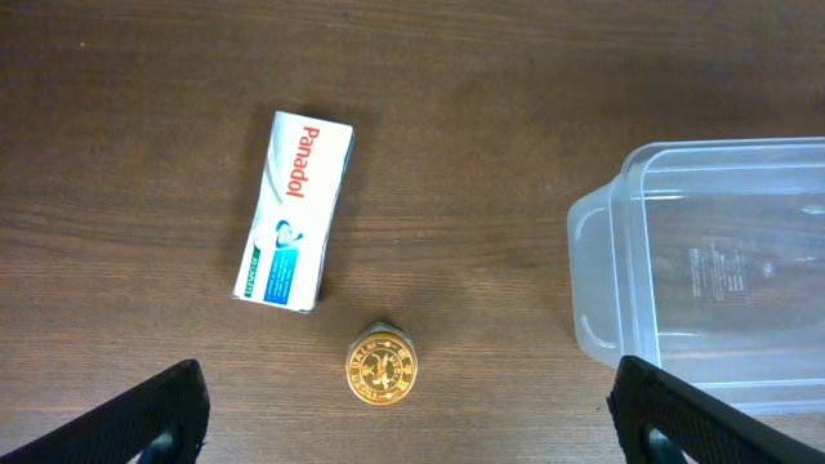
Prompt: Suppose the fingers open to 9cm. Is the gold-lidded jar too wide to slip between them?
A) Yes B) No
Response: B) No

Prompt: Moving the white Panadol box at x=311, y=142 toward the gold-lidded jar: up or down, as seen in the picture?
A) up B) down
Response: B) down

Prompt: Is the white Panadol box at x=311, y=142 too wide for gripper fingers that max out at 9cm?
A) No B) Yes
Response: A) No

